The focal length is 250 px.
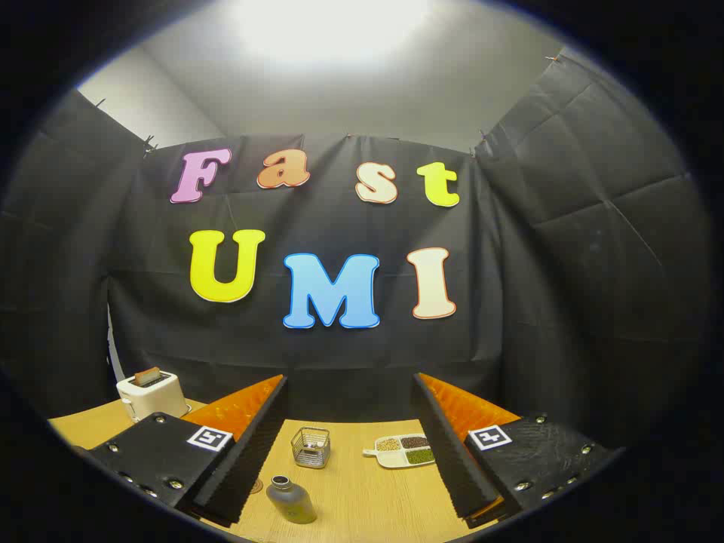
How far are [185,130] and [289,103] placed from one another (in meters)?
0.949

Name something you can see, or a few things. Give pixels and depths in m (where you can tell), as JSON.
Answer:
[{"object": "small wire basket", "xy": [309, 447]}, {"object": "grey bottle", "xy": [290, 501]}, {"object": "white divided dish", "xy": [403, 451], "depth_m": 0.453}, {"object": "white toaster", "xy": [152, 394]}, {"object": "wooden table", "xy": [356, 490]}]

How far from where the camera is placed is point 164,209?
2.715 ft

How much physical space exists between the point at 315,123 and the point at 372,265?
1.691 m

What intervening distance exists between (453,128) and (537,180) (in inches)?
55.09

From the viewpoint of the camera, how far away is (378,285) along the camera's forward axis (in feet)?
2.783

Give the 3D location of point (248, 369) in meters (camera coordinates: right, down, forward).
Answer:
(-0.394, 0.390, 0.732)

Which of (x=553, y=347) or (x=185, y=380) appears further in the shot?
(x=185, y=380)

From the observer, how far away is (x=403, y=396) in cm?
76.3

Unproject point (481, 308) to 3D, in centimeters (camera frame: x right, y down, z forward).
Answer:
(44.4, 15.1, 83.4)

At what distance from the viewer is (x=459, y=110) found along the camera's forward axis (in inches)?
58.52

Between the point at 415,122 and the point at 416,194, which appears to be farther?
the point at 415,122

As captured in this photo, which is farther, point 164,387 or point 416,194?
point 416,194

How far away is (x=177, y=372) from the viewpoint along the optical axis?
68.5cm

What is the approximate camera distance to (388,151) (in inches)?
39.46

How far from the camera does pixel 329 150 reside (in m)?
0.972

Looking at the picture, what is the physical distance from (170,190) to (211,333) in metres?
0.802

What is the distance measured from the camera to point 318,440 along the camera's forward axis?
1.488 ft
